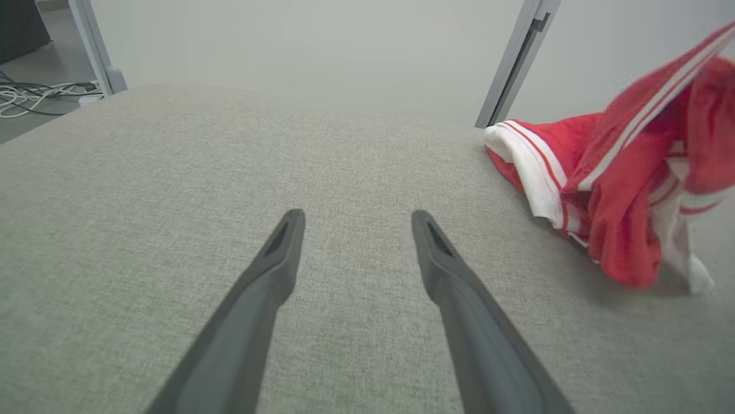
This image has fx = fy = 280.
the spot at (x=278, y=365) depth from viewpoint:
136 millimeters
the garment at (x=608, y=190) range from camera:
168 millimeters
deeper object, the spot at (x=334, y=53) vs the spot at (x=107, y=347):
The spot at (x=334, y=53)
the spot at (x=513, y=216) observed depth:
233 millimeters
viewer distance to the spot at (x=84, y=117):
292 millimeters
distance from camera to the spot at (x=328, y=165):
257 millimeters
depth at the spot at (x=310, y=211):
209 millimeters
